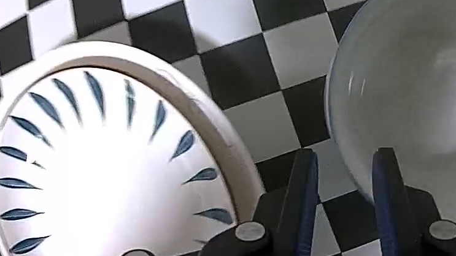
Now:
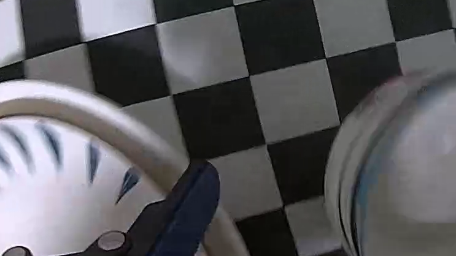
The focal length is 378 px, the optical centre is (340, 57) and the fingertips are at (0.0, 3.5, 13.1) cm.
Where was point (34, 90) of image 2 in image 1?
[91, 49]
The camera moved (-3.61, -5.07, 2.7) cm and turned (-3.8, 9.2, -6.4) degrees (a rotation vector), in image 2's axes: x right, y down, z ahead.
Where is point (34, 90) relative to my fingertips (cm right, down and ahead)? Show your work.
Match in image 1: (91, 49)
Lens distortion: too large to triangulate
Depth ~ 13.1 cm
Right of the camera ~ -14.1 cm
Down from the camera ~ 1.5 cm
Offset = (right, down, depth) - fingertips = (-14.1, 1.5, 13.1) - (0.0, 3.5, 13.1) = (-14.1, -2.0, 0.0) cm
Between the fingers? no
